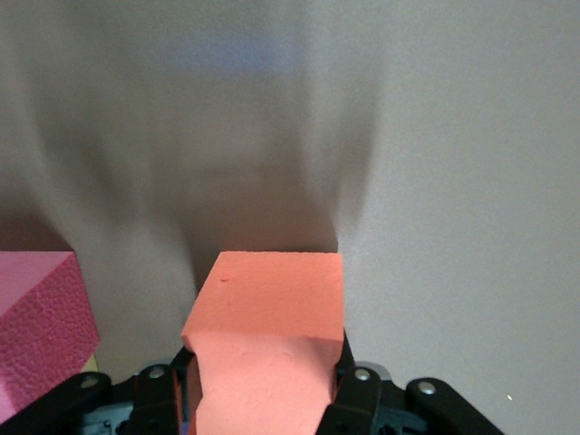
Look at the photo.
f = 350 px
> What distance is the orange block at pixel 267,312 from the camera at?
132 millimeters
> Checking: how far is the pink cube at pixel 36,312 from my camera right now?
147 millimeters
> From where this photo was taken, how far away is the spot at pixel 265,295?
142 millimeters
